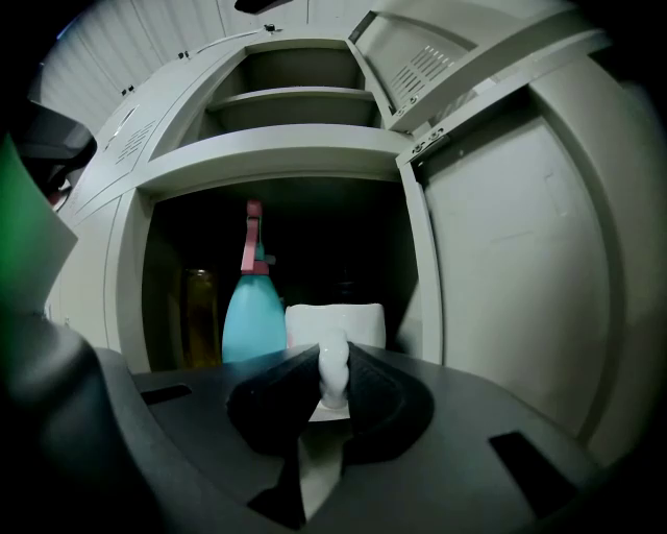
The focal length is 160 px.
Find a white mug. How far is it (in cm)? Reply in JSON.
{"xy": [362, 321], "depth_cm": 12.2}
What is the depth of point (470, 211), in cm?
7.1
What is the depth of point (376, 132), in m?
0.10
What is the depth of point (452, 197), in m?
0.08
